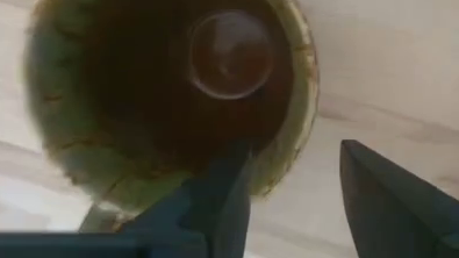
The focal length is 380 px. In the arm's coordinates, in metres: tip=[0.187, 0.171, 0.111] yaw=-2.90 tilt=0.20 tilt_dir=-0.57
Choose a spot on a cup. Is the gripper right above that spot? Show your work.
Cup: at (224, 72)
Spot straight below the gripper: (309, 71)
Gap right in the picture ≈ -0.050 m
Gap up in the picture ≈ 0.000 m
Picture right, in the arm's axes = (cos(yaw), sin(yaw)) = (cos(-2.90), sin(-2.90)) = (-0.971, -0.239)
Picture up, in the arm's axes = (-sin(yaw), cos(yaw)) = (0.239, -0.971)
Move = gap right × picture right + gap up × picture up = -0.050 × (-0.971, -0.239) + 0.000 × (0.239, -0.971) = (0.049, 0.012) m
Target = tip + move = (0.187, 0.171) + (0.049, 0.012) = (0.236, 0.183) m
Length of the move = √(0.049² + 0.012²) = 0.050 m
Lined up (within 0.02 m)? 0.050 ≥ 0.02, so no
